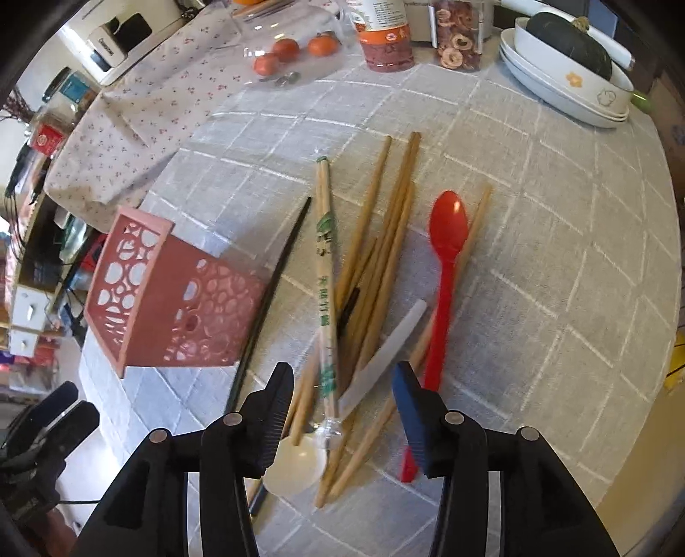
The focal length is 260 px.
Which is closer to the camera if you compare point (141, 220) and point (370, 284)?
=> Point (141, 220), it seems.
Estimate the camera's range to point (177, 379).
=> Maybe 19.6 cm.
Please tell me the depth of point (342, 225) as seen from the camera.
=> Looks like 18.2 cm.
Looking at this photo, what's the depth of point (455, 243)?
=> Depth: 15.2 cm.
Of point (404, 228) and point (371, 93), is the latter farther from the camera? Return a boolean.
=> true
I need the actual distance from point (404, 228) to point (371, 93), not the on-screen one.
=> Straight line: 16.6 cm.
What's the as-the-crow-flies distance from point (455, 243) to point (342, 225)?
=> Somewhere around 7.9 cm.
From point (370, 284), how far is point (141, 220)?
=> Just about 14.2 cm.
